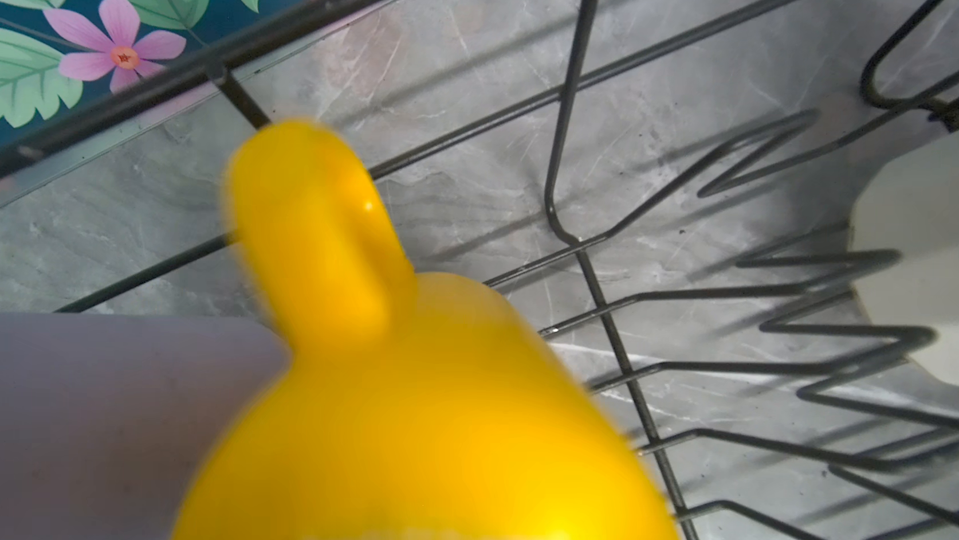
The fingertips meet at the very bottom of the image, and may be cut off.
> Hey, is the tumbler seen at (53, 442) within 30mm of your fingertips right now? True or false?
false
